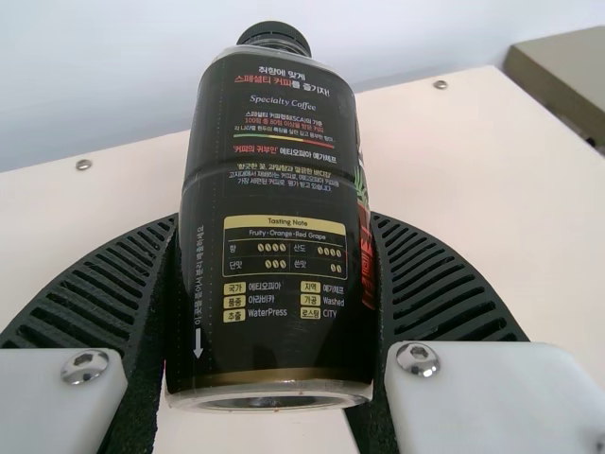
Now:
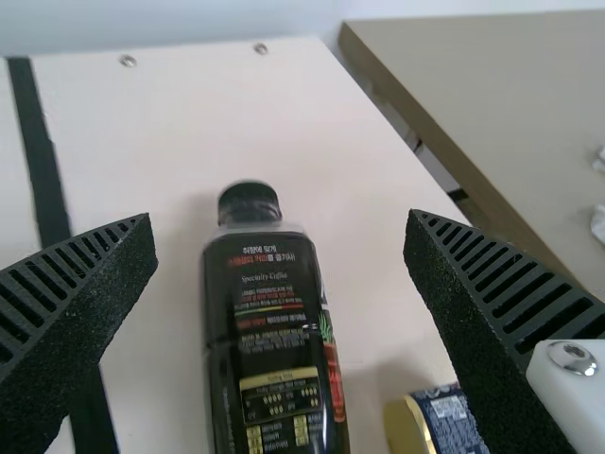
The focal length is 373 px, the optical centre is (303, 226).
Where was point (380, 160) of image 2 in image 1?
[583, 188]
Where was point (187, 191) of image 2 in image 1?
hidden
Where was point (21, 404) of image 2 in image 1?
on the gripper
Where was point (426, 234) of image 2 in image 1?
on the gripper
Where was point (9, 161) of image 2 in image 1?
hidden
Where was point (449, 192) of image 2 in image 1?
out of view
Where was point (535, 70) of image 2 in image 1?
out of view
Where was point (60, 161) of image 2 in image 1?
hidden
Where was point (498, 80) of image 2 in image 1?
out of view
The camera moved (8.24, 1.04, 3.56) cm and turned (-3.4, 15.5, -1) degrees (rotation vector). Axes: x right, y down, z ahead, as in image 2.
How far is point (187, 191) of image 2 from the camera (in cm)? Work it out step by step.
Same point in image 1: hidden, so can't triangulate
Depth ≈ 28.2 cm
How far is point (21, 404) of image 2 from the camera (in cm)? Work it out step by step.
Same point in image 1: it moves with the camera, so can't triangulate
Depth ≈ 6.3 cm
